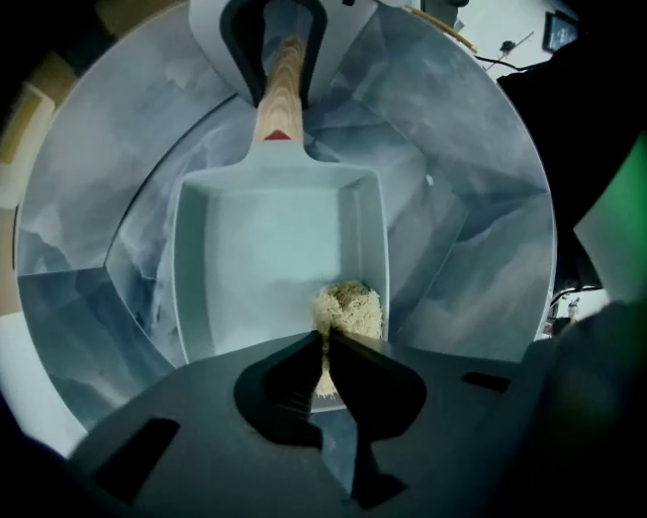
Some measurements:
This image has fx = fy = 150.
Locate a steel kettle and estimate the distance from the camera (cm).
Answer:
I don't see any steel kettle in this image.
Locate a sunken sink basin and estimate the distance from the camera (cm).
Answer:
This photo doesn't show any sunken sink basin.
